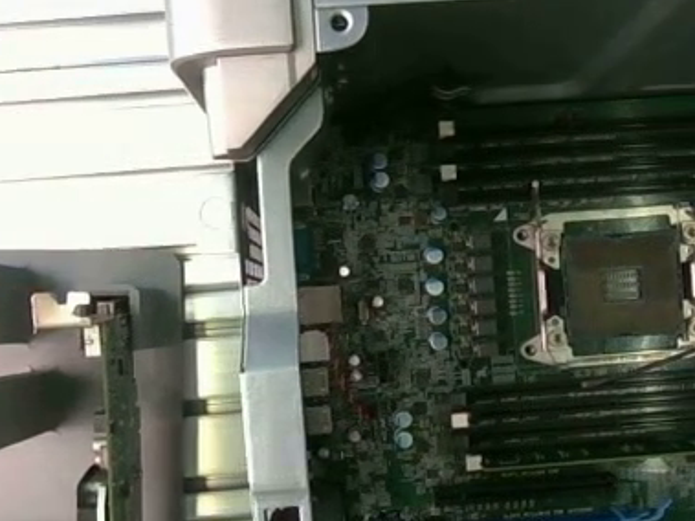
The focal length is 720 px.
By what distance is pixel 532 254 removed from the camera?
350mm

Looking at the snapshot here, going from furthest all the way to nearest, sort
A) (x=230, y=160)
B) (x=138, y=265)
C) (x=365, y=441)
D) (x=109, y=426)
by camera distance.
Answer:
(x=138, y=265) > (x=365, y=441) > (x=109, y=426) > (x=230, y=160)

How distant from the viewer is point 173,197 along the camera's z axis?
0.374 m

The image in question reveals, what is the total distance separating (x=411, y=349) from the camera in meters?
0.348

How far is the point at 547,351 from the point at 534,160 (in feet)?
0.303

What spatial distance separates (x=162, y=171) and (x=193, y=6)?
0.576 ft

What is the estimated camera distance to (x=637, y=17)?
9.74 inches

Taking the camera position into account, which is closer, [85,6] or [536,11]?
[536,11]

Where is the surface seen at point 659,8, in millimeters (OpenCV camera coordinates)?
(101, -81, 239)

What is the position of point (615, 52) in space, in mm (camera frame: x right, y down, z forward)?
(108, -84, 297)

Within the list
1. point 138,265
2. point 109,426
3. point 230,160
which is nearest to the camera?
point 230,160

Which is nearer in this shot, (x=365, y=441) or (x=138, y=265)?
(x=365, y=441)

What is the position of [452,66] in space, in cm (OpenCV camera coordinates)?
(4.1, -7.6, 29.2)

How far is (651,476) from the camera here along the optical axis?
1.125 ft

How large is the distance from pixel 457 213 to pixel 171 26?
0.583 feet

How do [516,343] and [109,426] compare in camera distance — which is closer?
[109,426]

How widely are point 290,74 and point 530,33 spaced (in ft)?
0.307

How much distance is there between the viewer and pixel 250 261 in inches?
8.62

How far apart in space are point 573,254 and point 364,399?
0.123 meters

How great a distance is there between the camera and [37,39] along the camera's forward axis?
38.1 cm

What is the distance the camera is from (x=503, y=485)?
13.43 inches

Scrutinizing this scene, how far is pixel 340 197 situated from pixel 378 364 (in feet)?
0.271

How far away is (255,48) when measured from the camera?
0.678 feet
